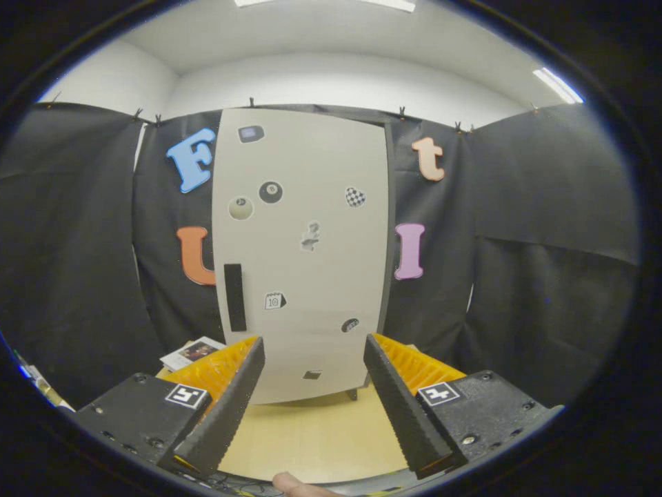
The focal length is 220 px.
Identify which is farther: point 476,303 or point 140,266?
point 476,303

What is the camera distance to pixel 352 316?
0.479 meters

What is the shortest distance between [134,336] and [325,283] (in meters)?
1.054

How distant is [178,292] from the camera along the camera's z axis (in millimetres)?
847

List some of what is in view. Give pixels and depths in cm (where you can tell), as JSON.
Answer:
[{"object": "square black-and-white marker tag", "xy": [185, 396], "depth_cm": 5.5}, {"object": "dark vertical handle", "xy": [234, 297]}, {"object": "shoe cabinet", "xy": [301, 255]}, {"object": "black billiard ball", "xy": [271, 191]}, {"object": "wooden bench", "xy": [310, 431]}, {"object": "checkered heart", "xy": [354, 197], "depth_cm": 44.2}]

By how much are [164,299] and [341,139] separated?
1098 mm

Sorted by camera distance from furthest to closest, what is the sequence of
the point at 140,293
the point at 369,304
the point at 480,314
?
1. the point at 480,314
2. the point at 140,293
3. the point at 369,304

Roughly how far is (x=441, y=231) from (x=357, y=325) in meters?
0.830

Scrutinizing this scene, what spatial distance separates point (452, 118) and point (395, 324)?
57.67 inches

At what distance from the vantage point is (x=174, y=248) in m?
0.840

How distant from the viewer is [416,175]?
101.5cm

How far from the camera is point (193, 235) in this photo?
0.854 m

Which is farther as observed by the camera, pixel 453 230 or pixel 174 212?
pixel 453 230

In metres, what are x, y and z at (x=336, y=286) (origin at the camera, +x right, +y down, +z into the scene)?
(0.011, 0.088, 0.452)

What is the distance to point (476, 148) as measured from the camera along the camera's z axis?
0.926 m

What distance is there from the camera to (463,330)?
1.063 m

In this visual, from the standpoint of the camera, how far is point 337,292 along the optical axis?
0.455m

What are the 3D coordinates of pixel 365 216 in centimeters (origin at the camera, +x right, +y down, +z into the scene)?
(7.4, -7.7, 45.8)
